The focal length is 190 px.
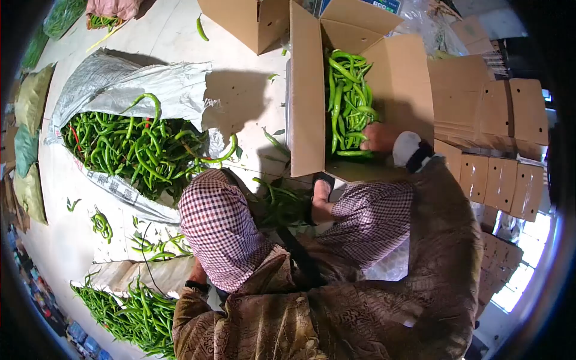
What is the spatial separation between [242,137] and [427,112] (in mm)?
577

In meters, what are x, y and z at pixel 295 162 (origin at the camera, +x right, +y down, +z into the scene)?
(0.023, -0.011, 0.295)

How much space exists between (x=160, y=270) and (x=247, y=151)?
0.627m

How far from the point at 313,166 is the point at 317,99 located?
126mm

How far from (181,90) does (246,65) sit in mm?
327

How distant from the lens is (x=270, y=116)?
639mm

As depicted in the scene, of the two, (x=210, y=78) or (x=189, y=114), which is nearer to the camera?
(x=189, y=114)

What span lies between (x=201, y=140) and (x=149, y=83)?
0.277 meters

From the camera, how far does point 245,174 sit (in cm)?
65.9

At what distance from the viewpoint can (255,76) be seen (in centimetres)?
60.9

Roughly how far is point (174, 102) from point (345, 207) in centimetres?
52.0

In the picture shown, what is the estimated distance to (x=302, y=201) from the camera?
27.49 inches

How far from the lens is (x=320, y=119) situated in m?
0.338

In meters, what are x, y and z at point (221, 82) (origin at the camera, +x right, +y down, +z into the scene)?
(-0.228, -0.330, 0.618)

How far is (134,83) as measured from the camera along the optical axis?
0.347 metres

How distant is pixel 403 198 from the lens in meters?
0.300

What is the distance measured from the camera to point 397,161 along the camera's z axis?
12.04 inches

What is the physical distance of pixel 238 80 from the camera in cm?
61.2

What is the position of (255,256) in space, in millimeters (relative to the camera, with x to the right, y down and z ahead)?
(-53, 175, 340)
